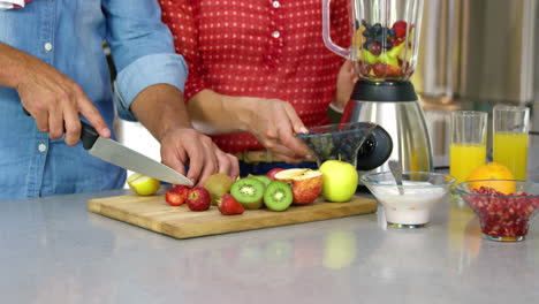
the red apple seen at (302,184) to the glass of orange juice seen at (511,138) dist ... 1.4ft
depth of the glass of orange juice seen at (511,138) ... 7.3ft
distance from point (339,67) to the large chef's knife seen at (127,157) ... 2.4ft
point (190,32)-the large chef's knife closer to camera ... the large chef's knife
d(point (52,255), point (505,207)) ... 2.3ft
